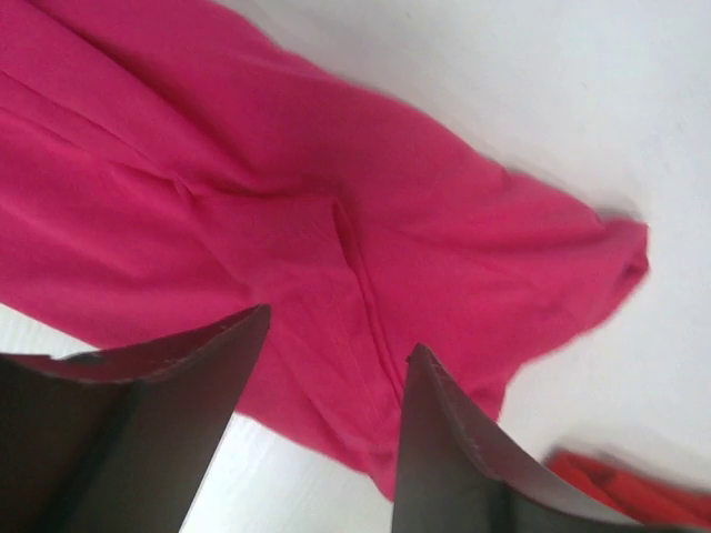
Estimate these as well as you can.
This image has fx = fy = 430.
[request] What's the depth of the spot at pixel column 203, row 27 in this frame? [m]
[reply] 0.186 metres
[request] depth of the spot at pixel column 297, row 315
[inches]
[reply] 8.8 inches
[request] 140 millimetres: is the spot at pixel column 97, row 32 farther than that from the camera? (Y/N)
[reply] Y
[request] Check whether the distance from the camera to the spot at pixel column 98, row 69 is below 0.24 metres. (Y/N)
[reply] Y
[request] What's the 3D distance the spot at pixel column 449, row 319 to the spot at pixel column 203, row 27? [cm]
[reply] 18.3 centimetres
